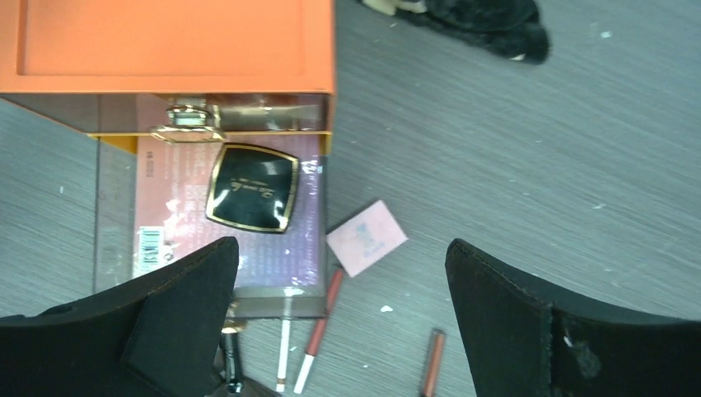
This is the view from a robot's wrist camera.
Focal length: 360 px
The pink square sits 9.1 inches from the gripper's fingertips.
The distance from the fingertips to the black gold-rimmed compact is 5.7 inches.
